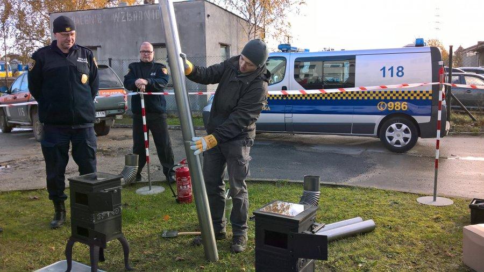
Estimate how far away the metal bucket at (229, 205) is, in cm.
435.5
